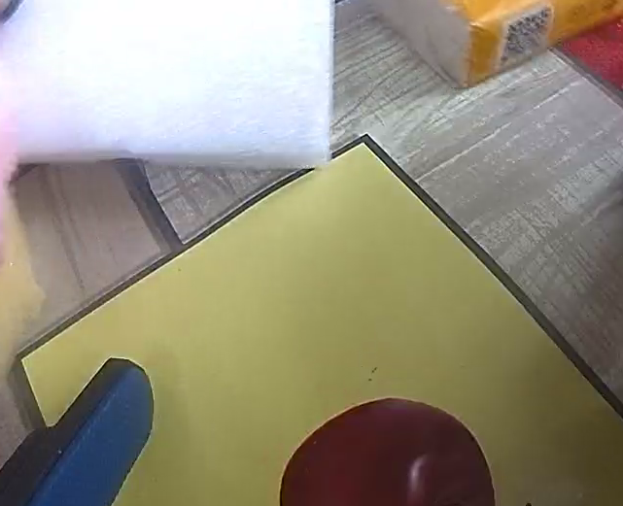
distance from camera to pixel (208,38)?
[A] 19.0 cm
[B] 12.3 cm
B
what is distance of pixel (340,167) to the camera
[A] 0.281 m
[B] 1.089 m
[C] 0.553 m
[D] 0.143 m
D
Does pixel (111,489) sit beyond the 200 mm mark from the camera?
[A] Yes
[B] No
B
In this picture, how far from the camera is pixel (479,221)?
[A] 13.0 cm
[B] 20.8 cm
A
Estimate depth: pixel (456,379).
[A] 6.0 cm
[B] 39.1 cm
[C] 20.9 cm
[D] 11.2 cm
D
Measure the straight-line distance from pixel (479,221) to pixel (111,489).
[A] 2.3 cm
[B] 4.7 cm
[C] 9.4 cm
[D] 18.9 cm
C
